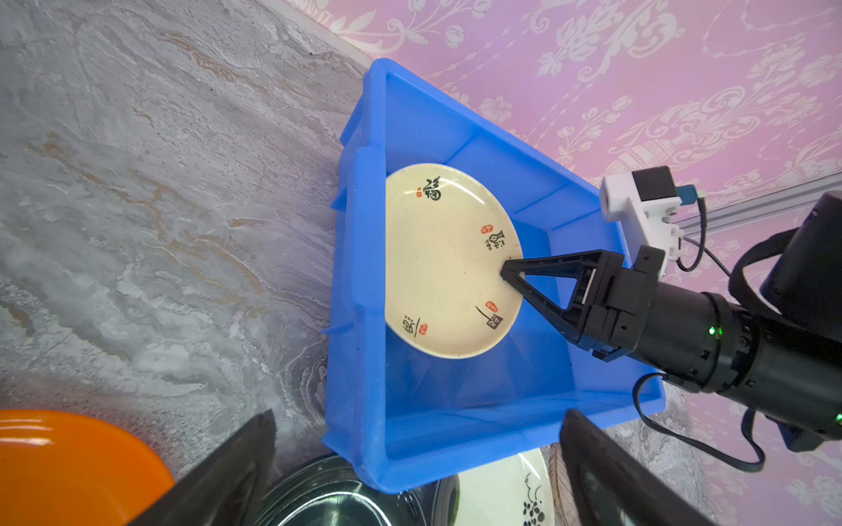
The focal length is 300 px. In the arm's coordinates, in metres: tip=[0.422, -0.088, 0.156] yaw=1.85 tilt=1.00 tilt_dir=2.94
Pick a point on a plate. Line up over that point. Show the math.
Plate: at (445, 263)
Where the gripper would land: (354, 414)
Error right in the image ≈ 0.098 m
Error up in the image ≈ 0.103 m
Image right, in the arm's axes = (cos(yaw), sin(yaw)) = (cos(1.85), sin(1.85)) = (-0.276, 0.961)
Image up, in the arm's axes = (-sin(yaw), cos(yaw)) = (-0.961, -0.276)
Move = error right * image right + error up * image up = 0.098 * (-0.276, 0.961) + 0.103 * (-0.961, -0.276) = (-0.126, 0.066) m
New position = tip + move = (0.422, -0.088) + (-0.126, 0.066) = (0.296, -0.022) m
Distance to move = sqrt((-0.126)^2 + 0.066^2) = 0.142 m
Lined up before moving (within 0.02 m)? 0.142 >= 0.02, so no
